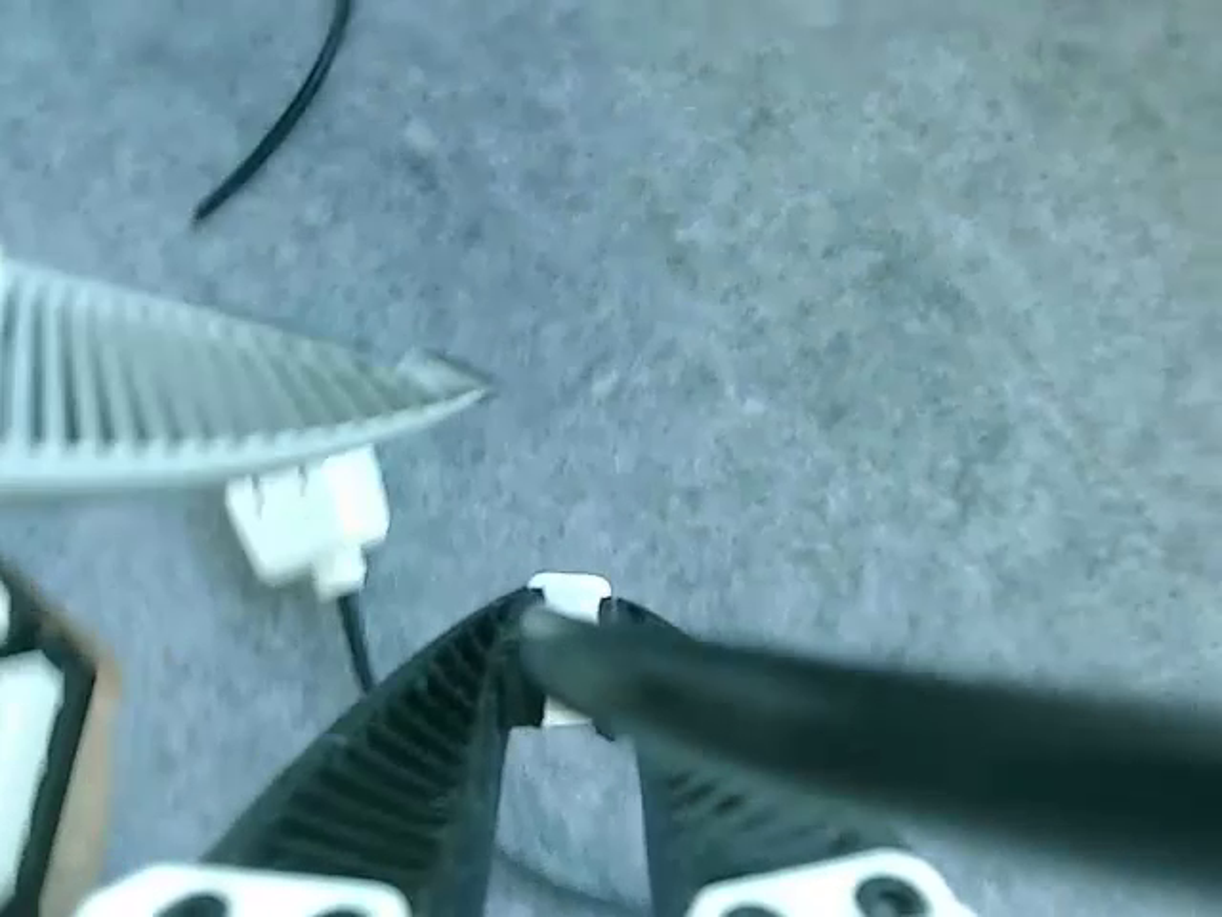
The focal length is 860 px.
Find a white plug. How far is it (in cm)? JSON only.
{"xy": [308, 520], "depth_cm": 19.7}
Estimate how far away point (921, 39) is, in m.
0.22
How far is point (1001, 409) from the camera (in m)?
0.21
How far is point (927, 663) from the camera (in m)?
0.21
